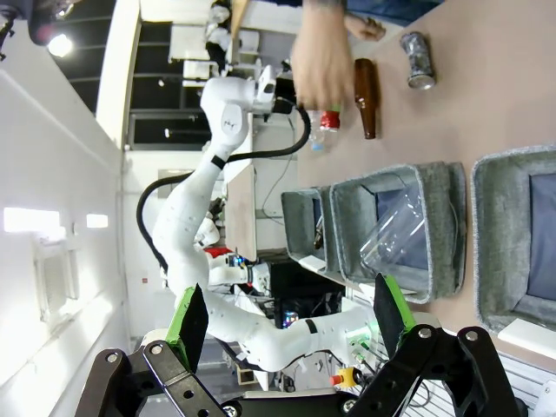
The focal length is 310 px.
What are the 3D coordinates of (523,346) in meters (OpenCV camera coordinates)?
(0.289, 0.155, 0.268)

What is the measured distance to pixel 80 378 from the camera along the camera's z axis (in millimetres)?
2514

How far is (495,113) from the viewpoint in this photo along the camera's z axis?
383mm

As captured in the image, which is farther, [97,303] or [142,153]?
[142,153]

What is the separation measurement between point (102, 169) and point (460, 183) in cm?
478.6

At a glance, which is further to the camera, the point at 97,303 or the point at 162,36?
the point at 162,36

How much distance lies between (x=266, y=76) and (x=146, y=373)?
2.478 feet

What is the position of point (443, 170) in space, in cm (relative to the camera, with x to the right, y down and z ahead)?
(26.3, -7.0, 45.3)

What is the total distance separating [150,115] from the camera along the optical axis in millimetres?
5380

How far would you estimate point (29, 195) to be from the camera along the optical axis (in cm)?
204.6

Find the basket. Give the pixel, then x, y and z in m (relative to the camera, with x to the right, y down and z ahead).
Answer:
(486, 243), at (0.273, 0.038, 0.349)

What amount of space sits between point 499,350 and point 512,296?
0.346 feet

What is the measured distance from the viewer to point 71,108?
9.557ft

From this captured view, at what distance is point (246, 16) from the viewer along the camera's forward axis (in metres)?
2.516

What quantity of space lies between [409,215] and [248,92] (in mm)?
485

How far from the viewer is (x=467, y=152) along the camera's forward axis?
0.447 meters

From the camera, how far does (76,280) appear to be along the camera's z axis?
2.912m

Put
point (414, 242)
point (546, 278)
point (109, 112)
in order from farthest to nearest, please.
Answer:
point (109, 112), point (414, 242), point (546, 278)
